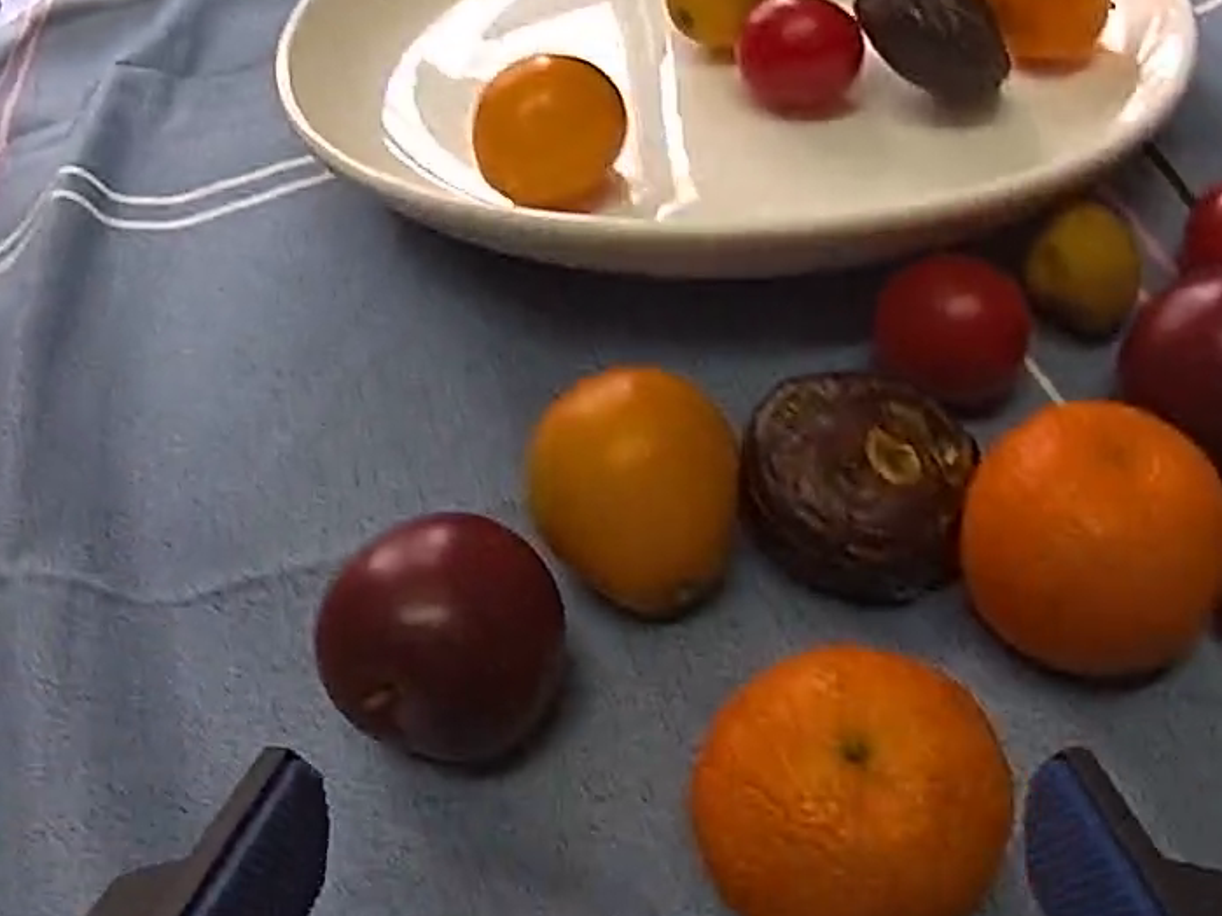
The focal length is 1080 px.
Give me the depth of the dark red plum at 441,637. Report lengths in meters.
0.150
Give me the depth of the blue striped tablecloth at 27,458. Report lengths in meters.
0.203
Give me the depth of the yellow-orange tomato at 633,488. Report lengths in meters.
0.169
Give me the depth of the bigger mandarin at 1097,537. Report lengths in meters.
0.148
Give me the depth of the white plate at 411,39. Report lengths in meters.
0.303
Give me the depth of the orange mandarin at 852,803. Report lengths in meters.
0.128
